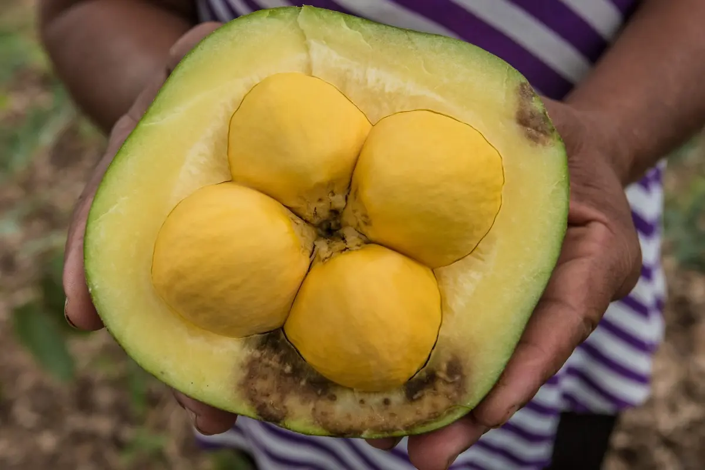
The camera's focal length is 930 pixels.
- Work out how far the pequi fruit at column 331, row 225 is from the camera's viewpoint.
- 30.1 centimeters.
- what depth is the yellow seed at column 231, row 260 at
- 27.7 centimeters.
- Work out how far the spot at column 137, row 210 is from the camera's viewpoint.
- 29.9 centimeters.
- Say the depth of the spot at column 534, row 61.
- 37.4 centimeters.
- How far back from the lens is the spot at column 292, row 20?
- 30.5 centimeters.
